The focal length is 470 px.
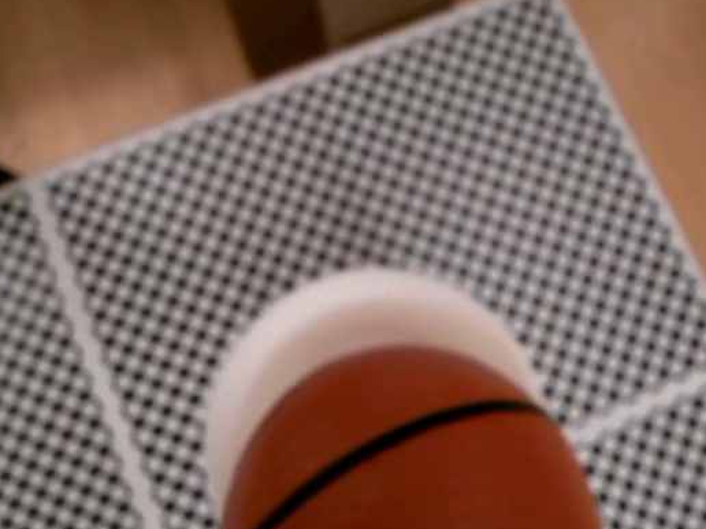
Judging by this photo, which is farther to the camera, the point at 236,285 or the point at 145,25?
the point at 145,25

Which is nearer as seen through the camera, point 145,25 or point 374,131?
point 374,131

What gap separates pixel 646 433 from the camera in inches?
8.62

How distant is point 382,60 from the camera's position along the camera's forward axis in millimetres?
243

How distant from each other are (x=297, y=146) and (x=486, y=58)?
0.106 metres

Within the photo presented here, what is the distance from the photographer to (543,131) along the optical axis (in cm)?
23.8

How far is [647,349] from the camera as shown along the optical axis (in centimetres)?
22.4

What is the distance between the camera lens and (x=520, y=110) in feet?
0.784

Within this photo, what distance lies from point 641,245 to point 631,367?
0.061 metres

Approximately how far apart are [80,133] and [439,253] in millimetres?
774

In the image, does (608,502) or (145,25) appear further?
(145,25)

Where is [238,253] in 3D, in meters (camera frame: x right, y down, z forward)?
(-0.055, -0.005, 0.232)

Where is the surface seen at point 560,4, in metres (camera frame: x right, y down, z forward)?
(0.107, -0.134, 0.246)

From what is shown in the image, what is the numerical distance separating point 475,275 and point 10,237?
8.68 inches

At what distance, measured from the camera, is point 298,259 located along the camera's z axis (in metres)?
0.231

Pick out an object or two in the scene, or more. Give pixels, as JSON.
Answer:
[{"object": "basketball", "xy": [405, 495]}, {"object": "cream-white cup", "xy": [357, 317]}]

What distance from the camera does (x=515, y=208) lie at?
0.233 metres

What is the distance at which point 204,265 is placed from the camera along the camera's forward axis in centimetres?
23.1
